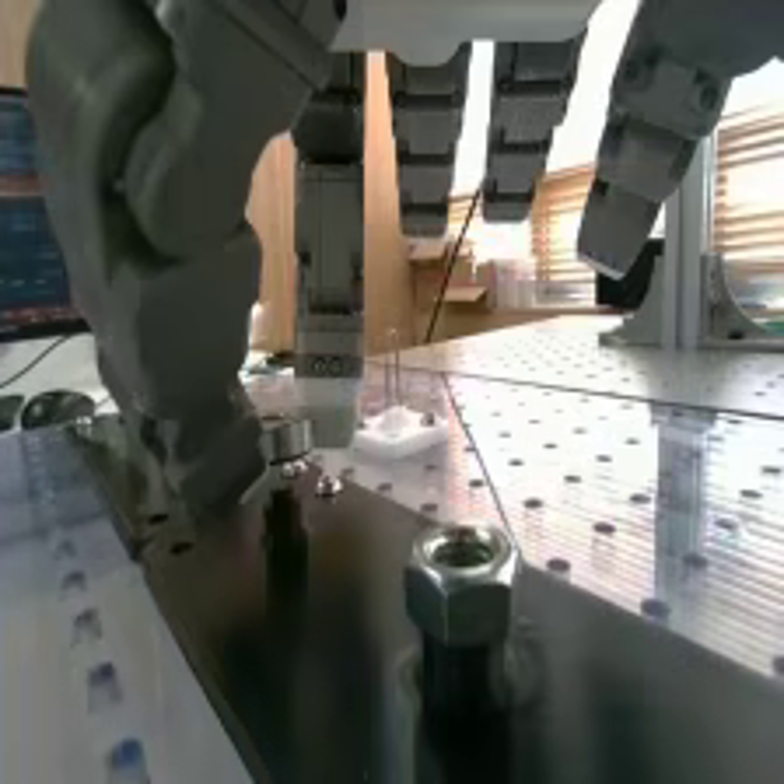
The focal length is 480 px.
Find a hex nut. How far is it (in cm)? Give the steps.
Location: (460, 579)
Endpoints: (407, 586), (512, 586)
Apparent size = 512 - 407 = 105 px
Real size ~ 1.7 cm
Distance = focal length * real size / apparent size = 480 * 1.7 / 105 = 7.8 cm
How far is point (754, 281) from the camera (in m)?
1.880
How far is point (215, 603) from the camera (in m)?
0.112
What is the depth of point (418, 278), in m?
3.573
